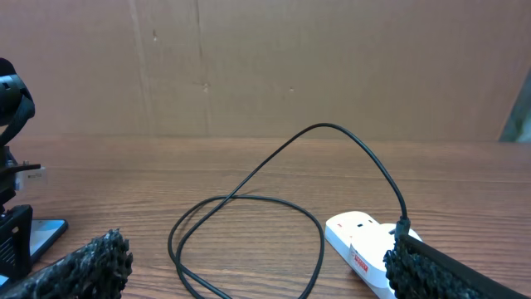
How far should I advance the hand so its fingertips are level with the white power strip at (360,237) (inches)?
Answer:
5.6 in from the fingertips.
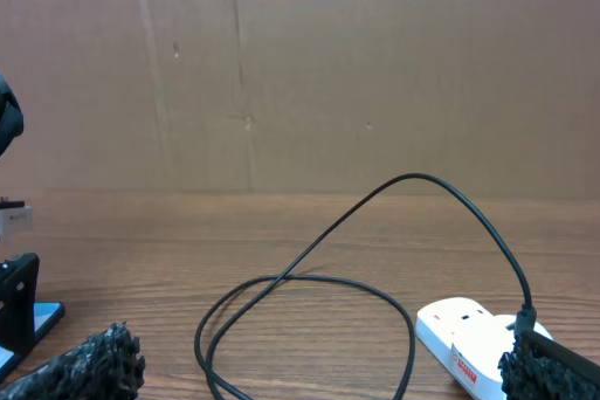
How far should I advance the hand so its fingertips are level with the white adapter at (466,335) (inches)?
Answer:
5.6 in from the fingertips.
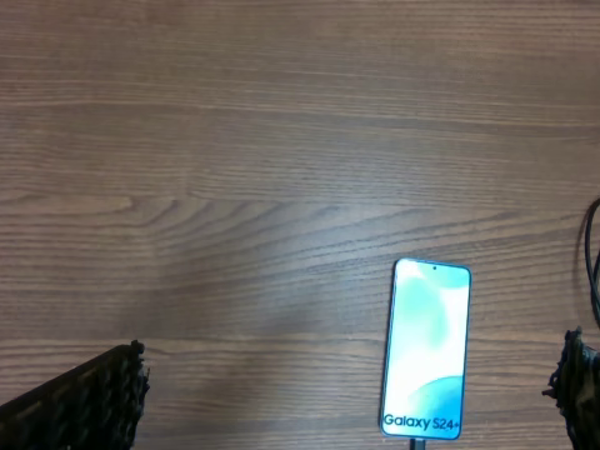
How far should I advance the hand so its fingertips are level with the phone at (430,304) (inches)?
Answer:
9.4 in from the fingertips.
